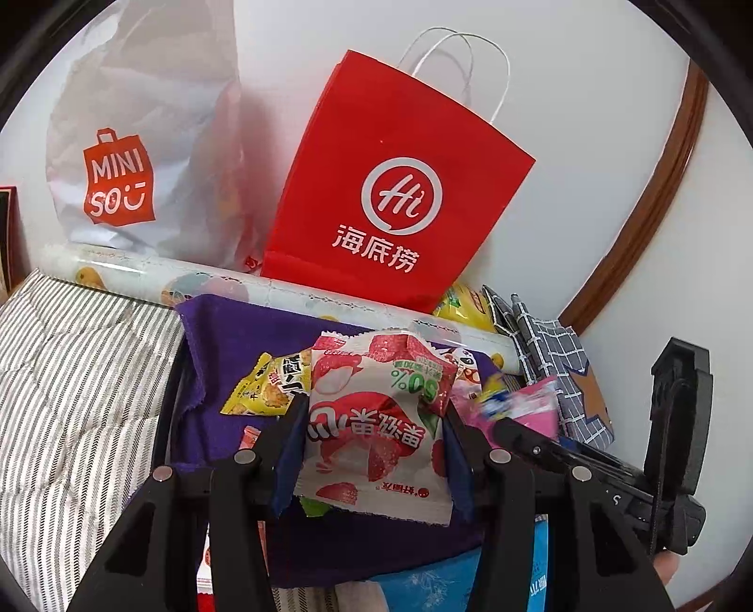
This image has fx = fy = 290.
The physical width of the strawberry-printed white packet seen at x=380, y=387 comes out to 4.8 cm.
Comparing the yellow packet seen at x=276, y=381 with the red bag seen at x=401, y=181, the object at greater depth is the red bag.
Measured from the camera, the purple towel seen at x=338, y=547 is 13.8 cm away.
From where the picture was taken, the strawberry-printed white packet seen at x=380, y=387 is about 9.8 cm away.
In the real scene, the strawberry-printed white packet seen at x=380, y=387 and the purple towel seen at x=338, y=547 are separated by 12.2 cm, point to point.
